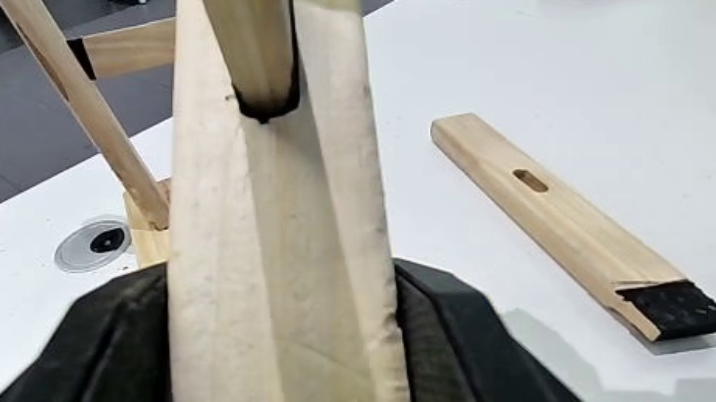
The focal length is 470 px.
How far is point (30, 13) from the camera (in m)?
0.249
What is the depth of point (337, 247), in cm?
8.2
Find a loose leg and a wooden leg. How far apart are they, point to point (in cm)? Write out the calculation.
Loose leg: pixel (567, 221), depth ≈ 29.5 cm
Wooden leg: pixel (288, 339), depth ≈ 7.7 cm
Gap in the image plane ≈ 16.6 cm
Depth gap = 29.5 - 7.7 = 21.8 cm
Total distance = sqrt(gap in the image plane^2 + depth gap^2) = sqrt(16.6^2 + 21.8^2) = 27.4 cm
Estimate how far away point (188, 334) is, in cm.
7.8
